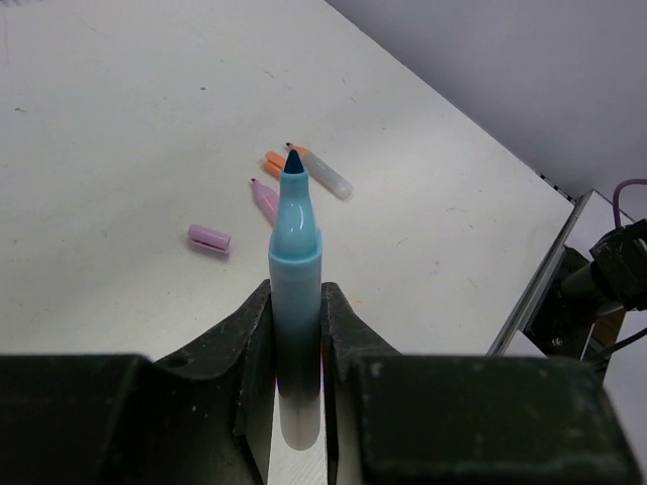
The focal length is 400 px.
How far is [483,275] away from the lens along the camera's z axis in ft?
1.664

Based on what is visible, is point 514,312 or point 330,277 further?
point 514,312

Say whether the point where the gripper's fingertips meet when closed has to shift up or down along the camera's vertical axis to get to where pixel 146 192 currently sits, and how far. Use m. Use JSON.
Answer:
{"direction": "up", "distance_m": 0.072}

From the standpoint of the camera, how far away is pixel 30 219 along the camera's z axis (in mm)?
356

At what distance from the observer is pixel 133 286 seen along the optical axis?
0.355 metres

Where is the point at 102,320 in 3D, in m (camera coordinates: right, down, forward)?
(-0.179, 0.063, 0.331)

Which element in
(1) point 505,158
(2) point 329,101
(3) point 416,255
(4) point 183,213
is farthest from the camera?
(1) point 505,158

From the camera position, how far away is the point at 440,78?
2.499ft

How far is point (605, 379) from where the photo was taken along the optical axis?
49.0cm

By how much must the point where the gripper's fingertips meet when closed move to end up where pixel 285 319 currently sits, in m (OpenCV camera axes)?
(-0.003, 0.004, -0.038)

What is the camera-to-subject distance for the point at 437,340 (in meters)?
0.432

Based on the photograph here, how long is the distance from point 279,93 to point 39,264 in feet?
1.237

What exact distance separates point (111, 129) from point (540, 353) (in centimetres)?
55.4

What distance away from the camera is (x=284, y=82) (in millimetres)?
585

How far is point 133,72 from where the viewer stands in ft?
1.629

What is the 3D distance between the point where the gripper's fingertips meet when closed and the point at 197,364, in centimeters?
7.8

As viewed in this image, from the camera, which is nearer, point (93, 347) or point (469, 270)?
point (93, 347)

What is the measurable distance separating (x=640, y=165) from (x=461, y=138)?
0.289 meters

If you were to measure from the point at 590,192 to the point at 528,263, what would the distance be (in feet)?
0.886

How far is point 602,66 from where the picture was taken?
603 mm

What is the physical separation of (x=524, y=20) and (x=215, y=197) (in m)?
0.579

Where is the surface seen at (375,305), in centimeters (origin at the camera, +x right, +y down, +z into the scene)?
(6.4, 6.4, 42.9)

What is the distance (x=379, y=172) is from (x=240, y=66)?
0.835 ft

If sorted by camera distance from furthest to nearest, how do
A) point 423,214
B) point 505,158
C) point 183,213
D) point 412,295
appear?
point 505,158 → point 423,214 → point 412,295 → point 183,213

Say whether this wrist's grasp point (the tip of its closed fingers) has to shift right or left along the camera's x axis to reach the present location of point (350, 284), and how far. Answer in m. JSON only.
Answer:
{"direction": "right", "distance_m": 0.043}

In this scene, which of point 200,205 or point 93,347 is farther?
point 200,205

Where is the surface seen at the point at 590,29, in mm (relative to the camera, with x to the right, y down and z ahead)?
(413, -325, 590)
